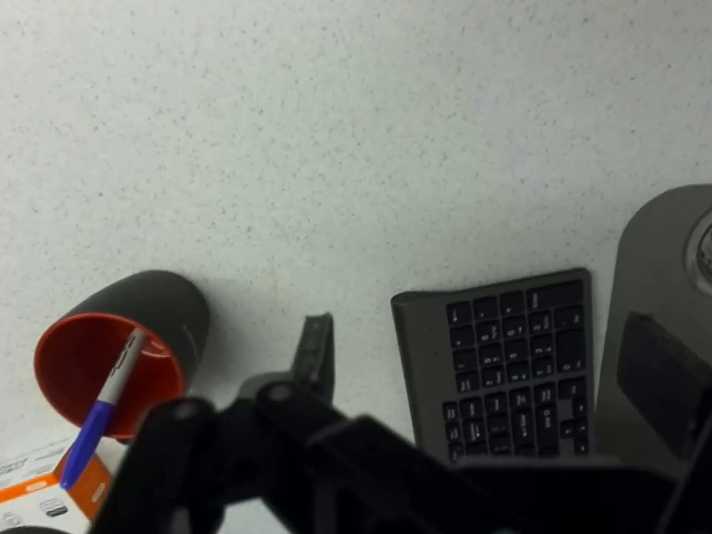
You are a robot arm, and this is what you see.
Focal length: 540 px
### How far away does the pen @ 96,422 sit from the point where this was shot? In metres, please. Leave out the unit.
0.33

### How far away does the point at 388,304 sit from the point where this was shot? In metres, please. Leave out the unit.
0.39

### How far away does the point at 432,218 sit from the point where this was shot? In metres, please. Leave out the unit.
0.37

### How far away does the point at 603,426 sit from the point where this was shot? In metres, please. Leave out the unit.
0.42

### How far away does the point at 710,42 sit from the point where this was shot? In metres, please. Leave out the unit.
0.32

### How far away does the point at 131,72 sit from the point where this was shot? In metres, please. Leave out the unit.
0.34

